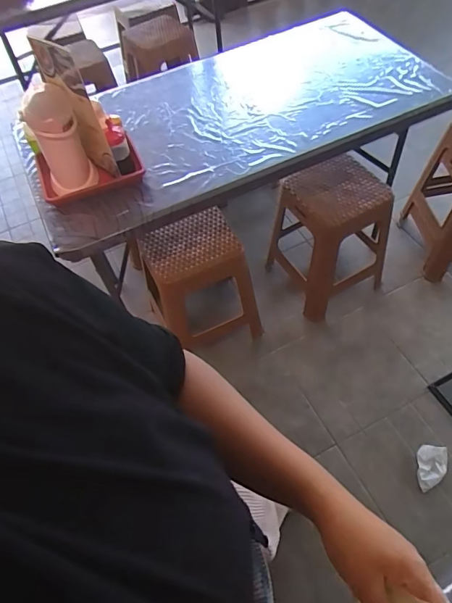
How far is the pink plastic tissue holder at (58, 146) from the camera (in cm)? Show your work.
Opposite edges: (33, 86), (79, 191)
Physical span ≈ 27.6 cm
Apparent span = √((79 - 33)² + (191 - 86)²) = 115 px
Focal length ≈ 430 px
Depth = focal length × physical span / apparent span = 430 × 27.6 / 115 = 103.2 cm
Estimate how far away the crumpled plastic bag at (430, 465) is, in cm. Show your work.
Opposite edges: (424, 444), (426, 492)
Physical span ≈ 15.1 cm
Apparent span = √((426 - 424)² + (492 - 444)²) = 48 px
Depth = focal length × physical span / apparent span = 430 × 15.1 / 48 = 135.3 cm
